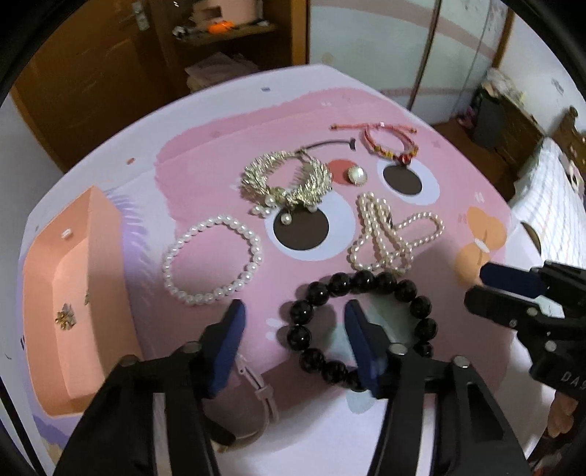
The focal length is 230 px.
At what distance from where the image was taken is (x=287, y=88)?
271 mm

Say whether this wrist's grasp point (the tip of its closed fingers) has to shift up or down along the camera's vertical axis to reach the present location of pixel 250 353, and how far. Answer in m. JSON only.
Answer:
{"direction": "down", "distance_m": 0.030}

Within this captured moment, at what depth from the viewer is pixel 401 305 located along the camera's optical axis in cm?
13.7

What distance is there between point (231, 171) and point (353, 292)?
147mm

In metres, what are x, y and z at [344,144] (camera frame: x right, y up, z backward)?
(0.054, 0.107, -0.209)

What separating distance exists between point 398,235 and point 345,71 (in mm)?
889

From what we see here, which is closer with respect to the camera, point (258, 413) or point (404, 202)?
point (258, 413)

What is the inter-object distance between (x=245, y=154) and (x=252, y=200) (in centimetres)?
6.0

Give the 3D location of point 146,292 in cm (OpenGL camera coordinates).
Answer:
(-11.0, -3.3, -14.4)

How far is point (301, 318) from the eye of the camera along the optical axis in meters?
0.126

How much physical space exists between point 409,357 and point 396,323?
0.231 feet

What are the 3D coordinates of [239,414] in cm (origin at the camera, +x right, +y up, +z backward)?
(-3.2, -10.2, -10.8)

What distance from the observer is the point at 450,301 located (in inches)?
5.34

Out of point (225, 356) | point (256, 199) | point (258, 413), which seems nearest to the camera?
point (225, 356)

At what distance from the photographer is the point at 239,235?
0.536ft

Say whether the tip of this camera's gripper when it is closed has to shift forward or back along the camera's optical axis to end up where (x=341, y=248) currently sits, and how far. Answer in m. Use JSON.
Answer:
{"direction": "forward", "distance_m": 0.027}

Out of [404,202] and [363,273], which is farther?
[404,202]

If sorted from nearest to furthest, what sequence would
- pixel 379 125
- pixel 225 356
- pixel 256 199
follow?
pixel 225 356
pixel 256 199
pixel 379 125

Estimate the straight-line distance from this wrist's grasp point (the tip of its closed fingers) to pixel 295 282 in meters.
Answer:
0.021

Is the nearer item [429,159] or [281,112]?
[429,159]

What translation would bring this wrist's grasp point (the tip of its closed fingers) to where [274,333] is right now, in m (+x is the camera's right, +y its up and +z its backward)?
(-0.011, -0.018, -0.002)

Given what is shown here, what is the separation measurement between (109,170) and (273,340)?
290 millimetres

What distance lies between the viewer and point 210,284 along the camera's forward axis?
14.7cm

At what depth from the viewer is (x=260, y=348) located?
12.8 centimetres

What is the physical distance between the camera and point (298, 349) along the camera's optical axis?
120 mm

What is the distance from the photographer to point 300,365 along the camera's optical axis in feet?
0.383

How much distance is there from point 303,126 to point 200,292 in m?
0.198
